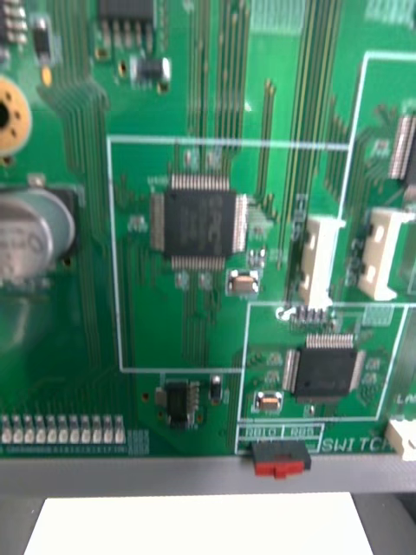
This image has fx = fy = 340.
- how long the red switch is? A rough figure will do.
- 0.01 meters.
